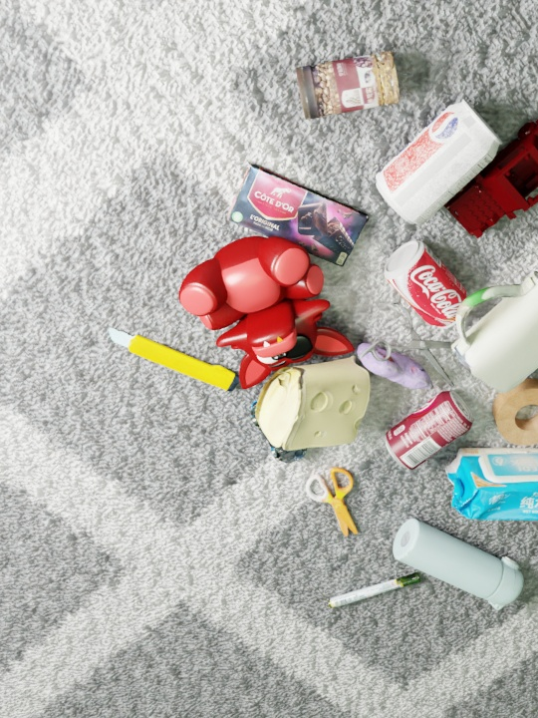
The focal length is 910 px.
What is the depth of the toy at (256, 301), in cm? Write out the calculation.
Opposite edges: (232, 241), (284, 366)
Physical span ≈ 16.2 cm
Apparent span = √((284 - 232)² + (366 - 241)²) = 135 px
Depth = focal length · physical span / apparent span = 910 · 16.2 / 135 = 109.2 cm
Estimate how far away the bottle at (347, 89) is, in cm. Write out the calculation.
Opposite edges: (299, 93), (397, 76)
Physical span ≈ 10.7 cm
Apparent span = √((397 - 299)² + (93 - 76)²) = 99 px
Depth = focal length · physical span / apparent span = 910 · 10.7 / 99 = 98.4 cm
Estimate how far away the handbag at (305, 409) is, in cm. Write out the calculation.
Opposite edges: (256, 404), (368, 403)
Physical span ≈ 14.0 cm
Apparent span = √((368 - 256)² + (404 - 403)²) = 112 px
Depth = focal length · physical span / apparent span = 910 · 14.0 / 112 = 113.8 cm
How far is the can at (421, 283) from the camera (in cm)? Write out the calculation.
Opposite edges: (391, 253), (454, 320)
Physical span ≈ 11.3 cm
Apparent span = √((454 - 391)² + (320 - 253)²) = 92 px
Depth = focal length · physical span / apparent span = 910 · 11.3 / 92 = 111.8 cm
